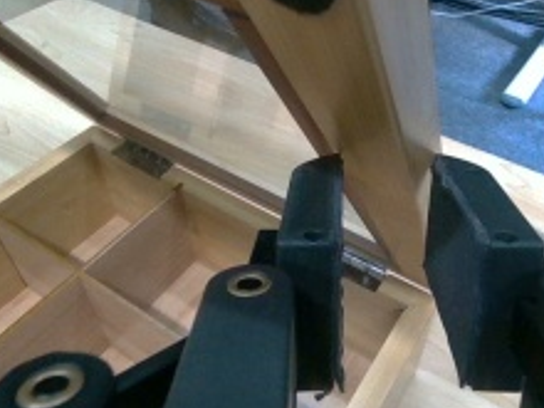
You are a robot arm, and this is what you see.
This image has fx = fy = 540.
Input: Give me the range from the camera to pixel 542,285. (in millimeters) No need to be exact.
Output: 68 mm
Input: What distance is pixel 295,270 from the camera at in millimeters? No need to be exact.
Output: 77 mm
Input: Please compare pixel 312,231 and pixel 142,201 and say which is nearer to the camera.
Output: Pixel 312,231
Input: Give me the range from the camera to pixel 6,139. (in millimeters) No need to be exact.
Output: 447 mm
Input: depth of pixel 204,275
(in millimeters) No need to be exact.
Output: 337 mm
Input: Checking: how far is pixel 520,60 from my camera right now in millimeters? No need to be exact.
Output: 1594 mm
